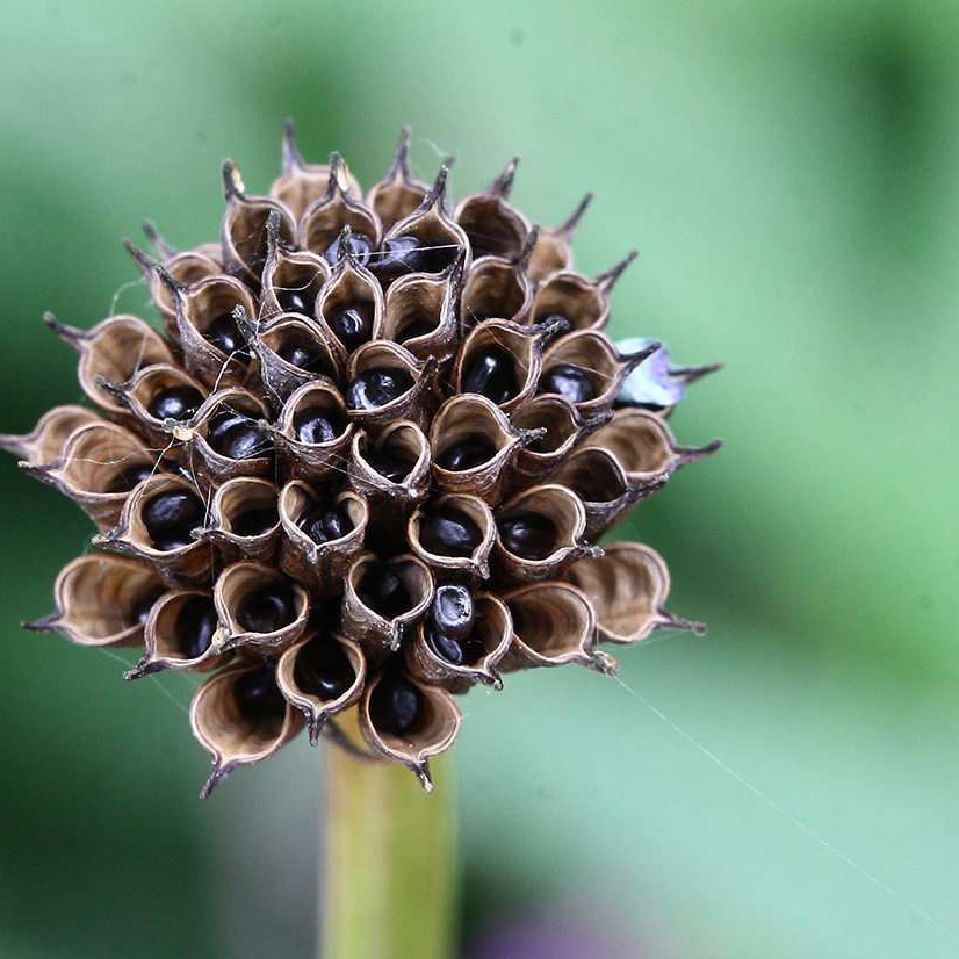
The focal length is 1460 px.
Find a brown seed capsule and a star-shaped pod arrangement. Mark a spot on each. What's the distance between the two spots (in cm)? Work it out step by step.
Brown seed capsule: at (627, 592), depth ~ 5.4 cm
Star-shaped pod arrangement: at (363, 462), depth ~ 4.8 cm
Difference across the image ~ 1.1 cm
Depth difference = 5.4 - 4.8 = 0.6 cm
Straight-line distance = sqrt(difference across the image**2 + depth difference**2) = sqrt(1.1**2 + 0.6**2) = 1.3 cm
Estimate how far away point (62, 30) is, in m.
0.07
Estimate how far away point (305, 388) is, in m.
0.05
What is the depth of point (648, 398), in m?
0.06
